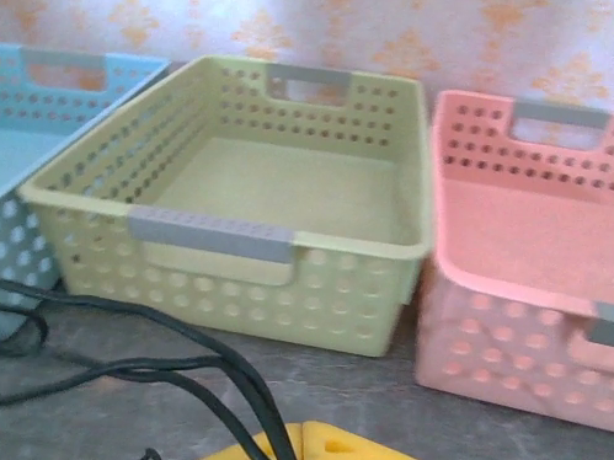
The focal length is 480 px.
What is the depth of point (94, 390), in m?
0.243
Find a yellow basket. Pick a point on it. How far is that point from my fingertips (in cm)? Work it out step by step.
Where the fingertips would meet: at (303, 445), depth: about 9.3 cm
Yellow basket: at (231, 203), depth: about 39.5 cm
Forward = object depth - fingertip depth = 39.5 - 9.3 = 30.2 cm
Right of the fingertips: about -5.7 cm
Down from the fingertips: about -8.5 cm
Total distance = sqrt(forward^2 + right^2 + down^2) = sqrt(30.2^2 + (-5.7)^2 + (-8.5)^2) = 31.9 cm
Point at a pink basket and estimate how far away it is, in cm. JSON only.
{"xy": [555, 316], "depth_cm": 20.0}
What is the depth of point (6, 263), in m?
0.245
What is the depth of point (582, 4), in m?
0.378
